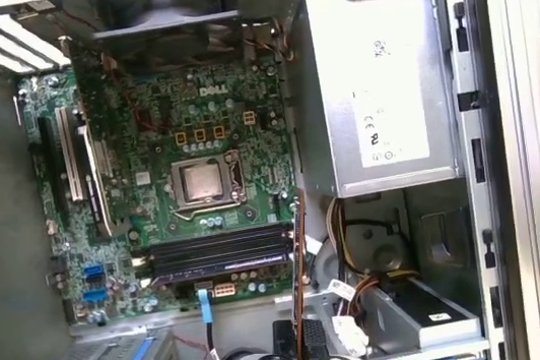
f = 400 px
1. At what distance from the camera does the green motherboard appear, in cm?
38.3 cm.
2. For a two-finger grasp, how wide is the processor socket, in cm?
6.6 cm.
3. What depth would a depth sensor at the camera report for the processor socket, in cm?
38.3 cm.
